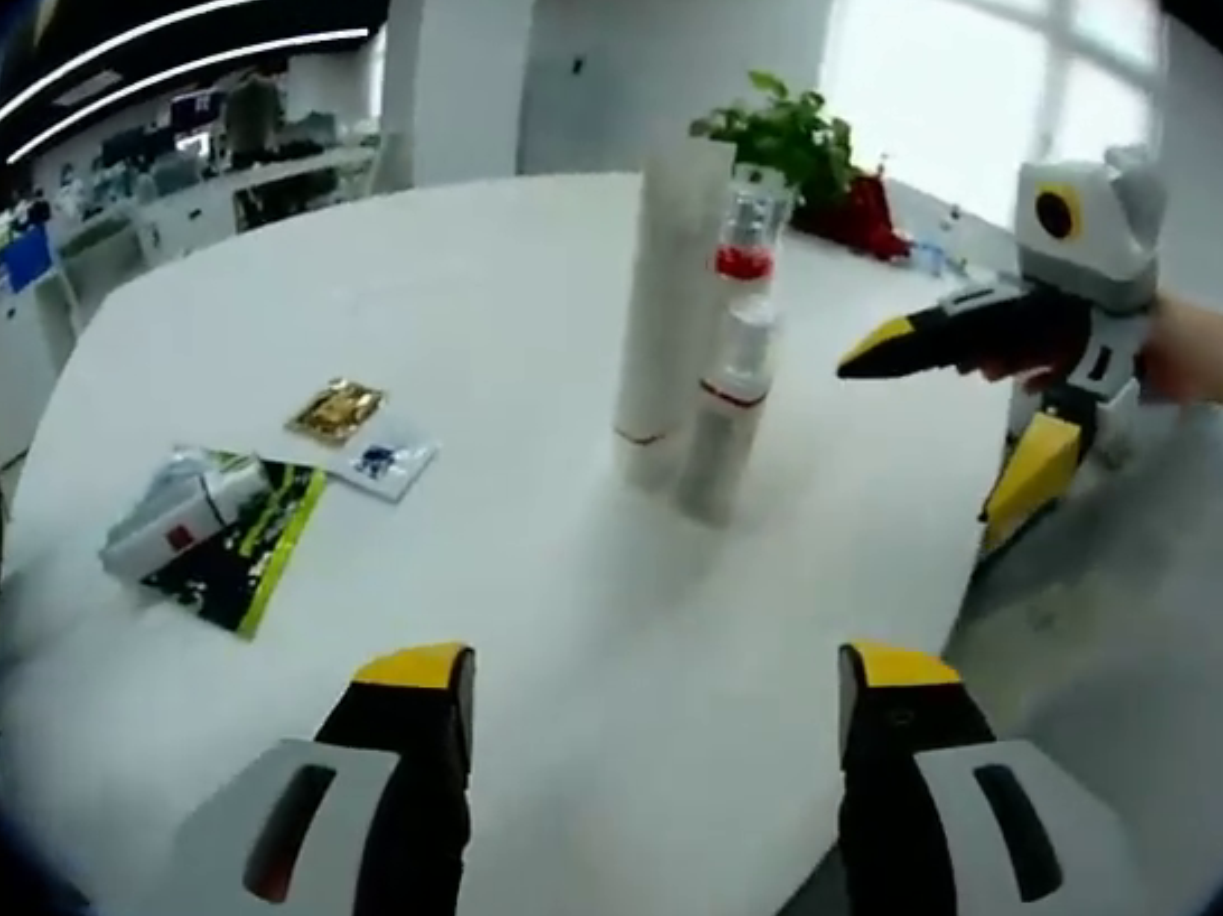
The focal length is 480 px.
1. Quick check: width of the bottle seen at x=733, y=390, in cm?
3.0 cm
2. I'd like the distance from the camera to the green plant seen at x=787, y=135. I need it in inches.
31.5 in
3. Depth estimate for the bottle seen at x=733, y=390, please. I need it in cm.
21.0 cm
